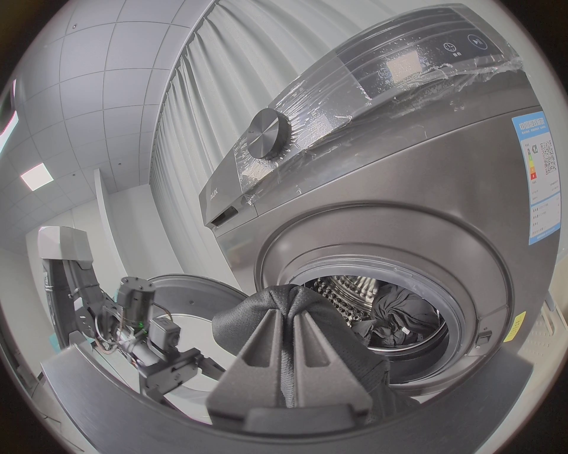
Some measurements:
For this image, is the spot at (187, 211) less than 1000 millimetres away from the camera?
No.
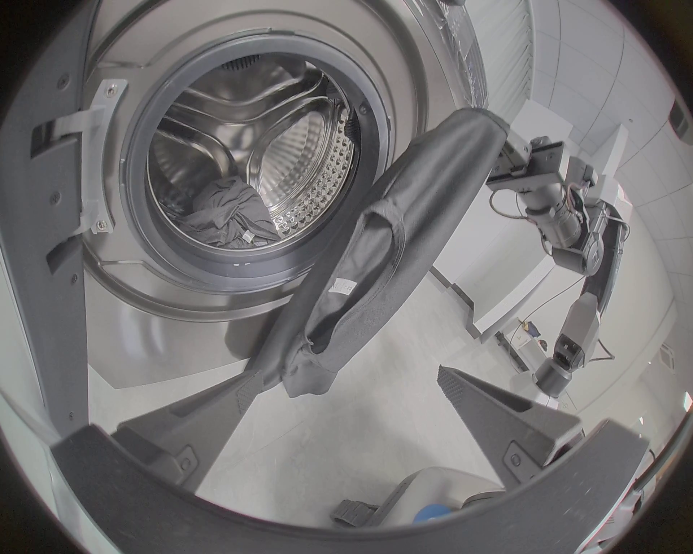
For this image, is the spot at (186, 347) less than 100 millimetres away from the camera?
No.
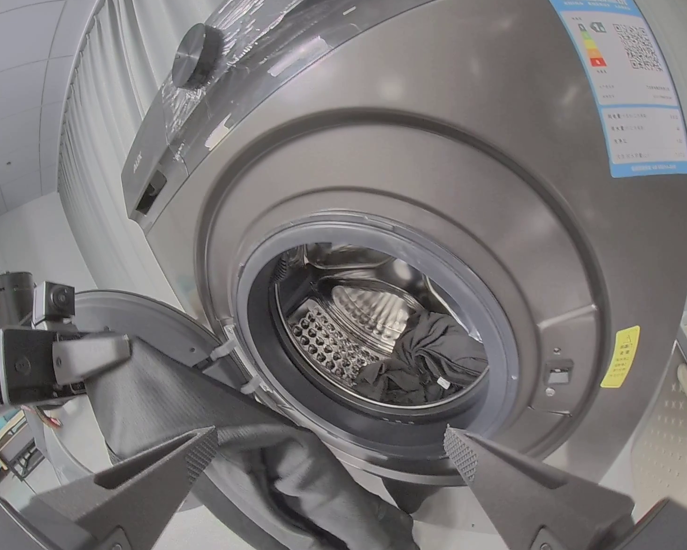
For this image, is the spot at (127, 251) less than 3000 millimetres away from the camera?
Yes.
